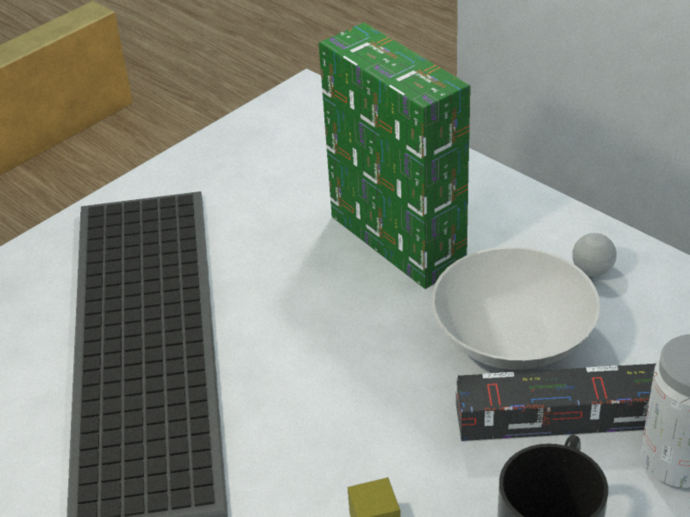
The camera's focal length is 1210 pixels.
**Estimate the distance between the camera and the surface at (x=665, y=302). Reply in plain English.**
I'd say 115.3 centimetres.

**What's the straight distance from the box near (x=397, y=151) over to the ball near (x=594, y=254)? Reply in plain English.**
Looks like 21.9 centimetres.

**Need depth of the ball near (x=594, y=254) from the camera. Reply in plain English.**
I'd estimate 115.7 centimetres.

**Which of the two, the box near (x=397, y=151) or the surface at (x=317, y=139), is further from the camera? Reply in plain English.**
The surface at (x=317, y=139) is deeper.

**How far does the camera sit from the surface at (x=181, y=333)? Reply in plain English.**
The depth is 113.1 centimetres.

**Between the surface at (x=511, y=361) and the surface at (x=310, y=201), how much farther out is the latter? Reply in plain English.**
Something like 25.6 centimetres.

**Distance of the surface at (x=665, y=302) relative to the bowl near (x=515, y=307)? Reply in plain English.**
roughly 14.4 centimetres

